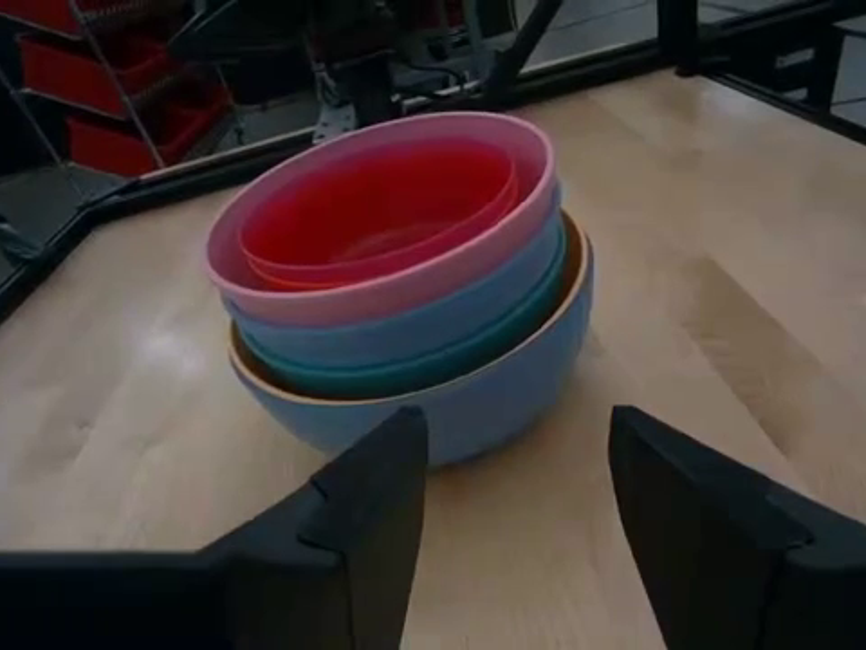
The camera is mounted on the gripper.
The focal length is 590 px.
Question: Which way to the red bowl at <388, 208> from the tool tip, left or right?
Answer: Looks like left.

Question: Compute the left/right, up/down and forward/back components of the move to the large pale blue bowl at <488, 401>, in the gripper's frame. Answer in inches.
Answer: It's 0.2 inches to the left, 1.5 inches down and 3.5 inches forward.

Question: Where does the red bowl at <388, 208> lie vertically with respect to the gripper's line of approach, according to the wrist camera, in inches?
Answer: Go 0.4 inches up.

